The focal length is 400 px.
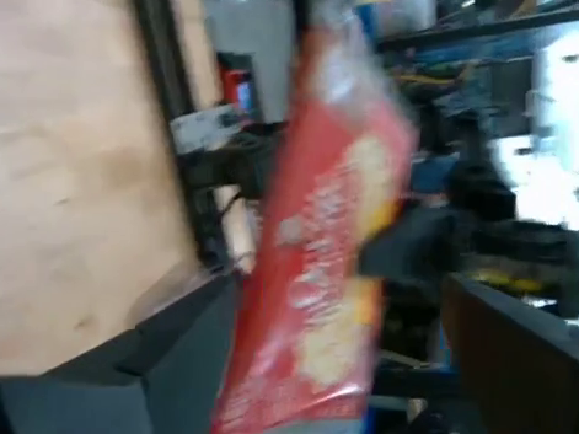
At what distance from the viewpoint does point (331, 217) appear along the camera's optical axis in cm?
17.2

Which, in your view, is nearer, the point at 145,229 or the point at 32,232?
the point at 32,232

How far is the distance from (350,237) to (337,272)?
0.017 m

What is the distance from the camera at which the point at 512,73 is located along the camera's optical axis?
3670mm

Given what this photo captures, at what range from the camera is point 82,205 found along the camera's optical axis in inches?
17.27

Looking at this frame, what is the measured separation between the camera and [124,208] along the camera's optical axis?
1.618 ft

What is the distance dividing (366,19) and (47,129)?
2.824 ft

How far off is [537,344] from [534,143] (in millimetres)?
4395

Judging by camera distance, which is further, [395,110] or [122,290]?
[122,290]

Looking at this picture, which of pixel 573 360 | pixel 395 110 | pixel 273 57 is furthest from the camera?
pixel 273 57

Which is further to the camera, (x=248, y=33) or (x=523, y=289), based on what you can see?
(x=248, y=33)

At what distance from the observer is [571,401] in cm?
5.9

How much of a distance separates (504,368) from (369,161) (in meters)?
0.120

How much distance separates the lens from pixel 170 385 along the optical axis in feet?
0.204

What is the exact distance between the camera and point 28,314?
37.7 cm

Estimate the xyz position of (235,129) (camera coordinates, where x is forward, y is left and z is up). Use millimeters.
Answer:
(702, 94, 153)

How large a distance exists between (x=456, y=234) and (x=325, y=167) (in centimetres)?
9.8

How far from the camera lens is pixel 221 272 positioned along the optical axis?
2.117 feet

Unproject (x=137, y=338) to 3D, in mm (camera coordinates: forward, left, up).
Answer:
(67, 26, -20)

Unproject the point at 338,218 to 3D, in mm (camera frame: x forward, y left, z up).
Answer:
(176, -22, -1)

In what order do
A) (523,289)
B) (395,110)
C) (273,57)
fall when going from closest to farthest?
(395,110), (523,289), (273,57)

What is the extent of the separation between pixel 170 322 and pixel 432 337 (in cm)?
25.5

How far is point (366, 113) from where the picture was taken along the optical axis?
0.177 meters
